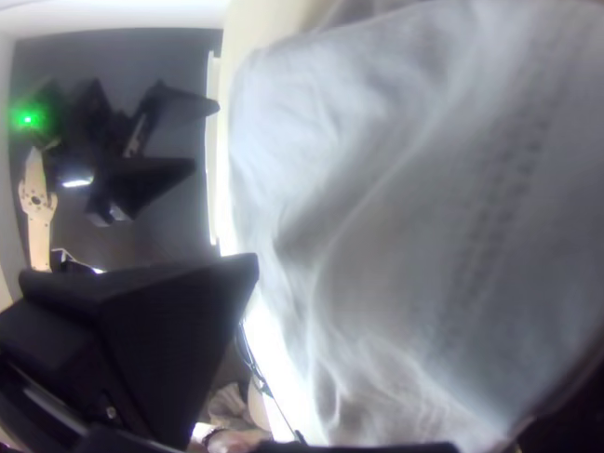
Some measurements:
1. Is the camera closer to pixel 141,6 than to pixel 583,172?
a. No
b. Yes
a
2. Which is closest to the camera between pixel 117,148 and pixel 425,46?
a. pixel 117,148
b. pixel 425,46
b
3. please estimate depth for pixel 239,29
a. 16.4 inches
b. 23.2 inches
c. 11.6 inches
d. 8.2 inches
a
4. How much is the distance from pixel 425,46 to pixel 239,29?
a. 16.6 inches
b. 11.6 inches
a
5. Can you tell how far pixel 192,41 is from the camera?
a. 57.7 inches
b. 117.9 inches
a
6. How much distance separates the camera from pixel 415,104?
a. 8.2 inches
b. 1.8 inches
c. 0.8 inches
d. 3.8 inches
d
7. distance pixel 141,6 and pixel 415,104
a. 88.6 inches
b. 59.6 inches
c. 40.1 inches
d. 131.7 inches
b
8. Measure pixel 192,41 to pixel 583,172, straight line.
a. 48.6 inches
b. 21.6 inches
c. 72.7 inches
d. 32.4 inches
c
